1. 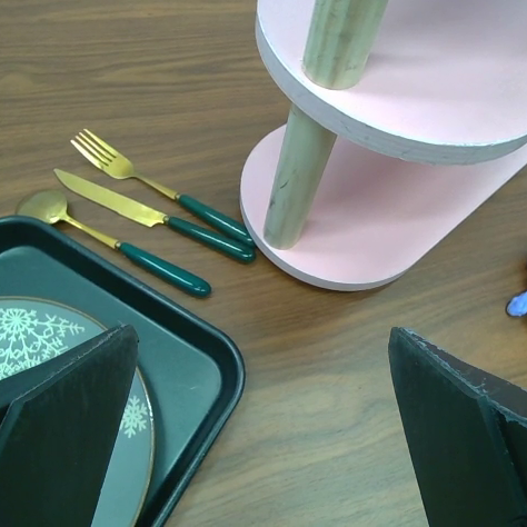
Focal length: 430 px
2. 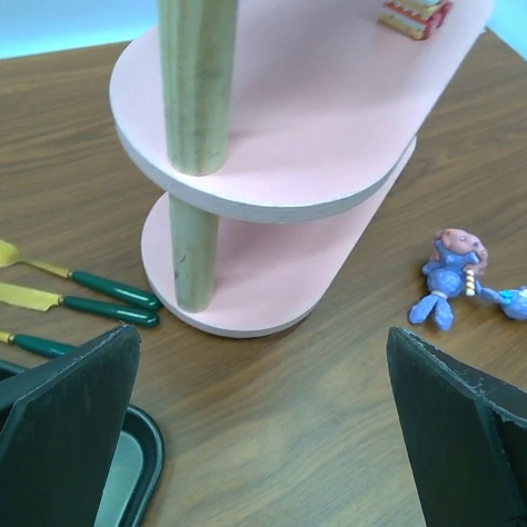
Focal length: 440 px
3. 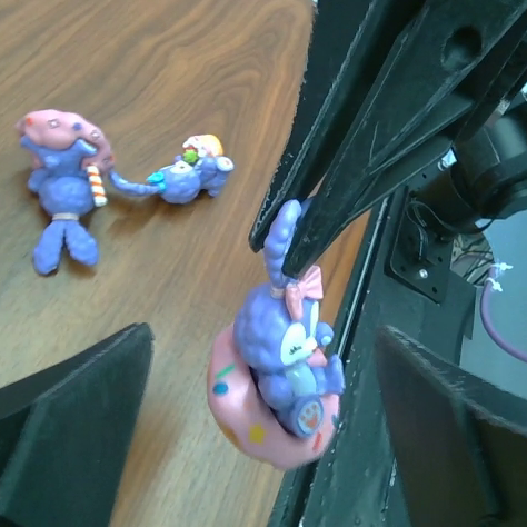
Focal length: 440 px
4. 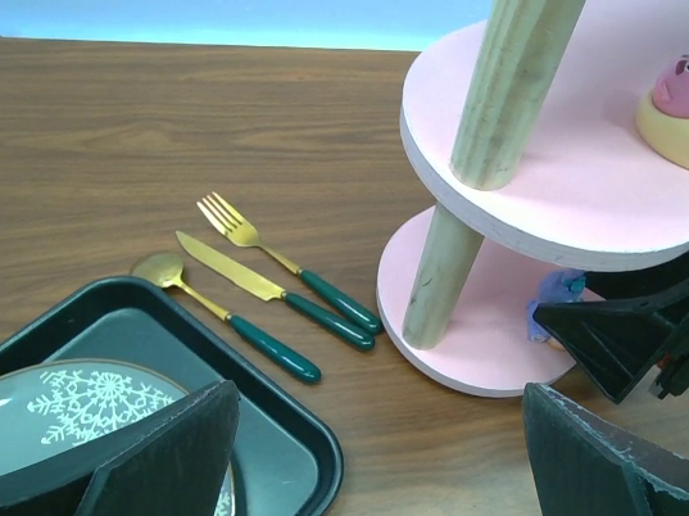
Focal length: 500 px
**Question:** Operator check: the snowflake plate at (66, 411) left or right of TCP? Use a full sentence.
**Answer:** In this image, the snowflake plate at (66, 411) sits on the gripper's left.

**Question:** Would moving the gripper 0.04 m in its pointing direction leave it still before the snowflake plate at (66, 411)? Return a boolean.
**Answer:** True

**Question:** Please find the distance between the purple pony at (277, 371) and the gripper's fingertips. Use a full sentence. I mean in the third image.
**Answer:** The purple pony at (277, 371) is located 0.015 m from the end effector's fingertips.

